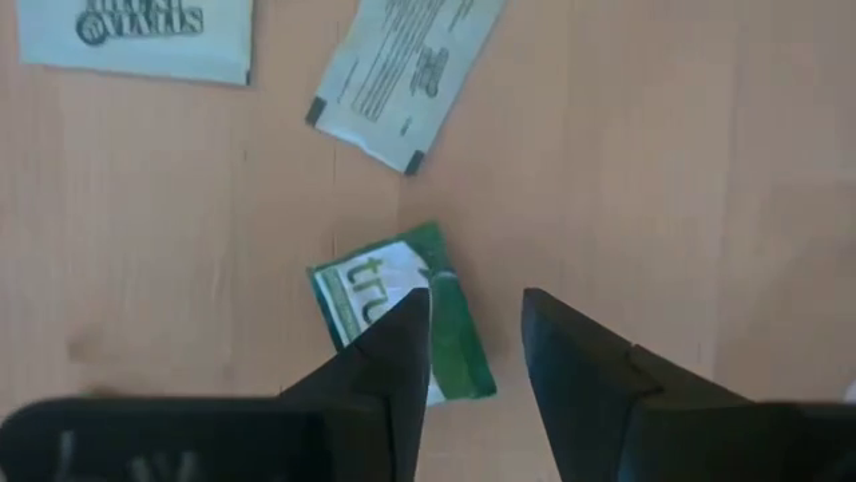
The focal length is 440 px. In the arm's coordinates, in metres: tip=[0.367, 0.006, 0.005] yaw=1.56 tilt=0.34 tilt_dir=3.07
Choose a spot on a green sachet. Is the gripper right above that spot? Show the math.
Green sachet: at (458, 328)
Going straight down, the gripper lands at: (462, 305)
Error right in the picture ≈ -0.001 m
Error up in the picture ≈ -0.006 m
Picture right, in the arm's axes = (cos(yaw), sin(yaw)) = (cos(1.56), sin(1.56)) = (0.011, 1.000)
Picture up, in the arm's axes = (-sin(yaw), cos(yaw)) = (-1.000, 0.011)
Move = error right × picture right + error up × picture up = -0.001 × (0.011, 1.000) + (-0.006) × (-1.000, 0.011) = (0.006, -0.001) m
Goal = tip + move = (0.367, 0.006) + (0.006, -0.001) = (0.373, 0.005) m
Distance to move = √(0.006² + (-0.001)²) = 0.006 m
Lined up (within 0.02 m)? 0.006 < 0.02, so yes
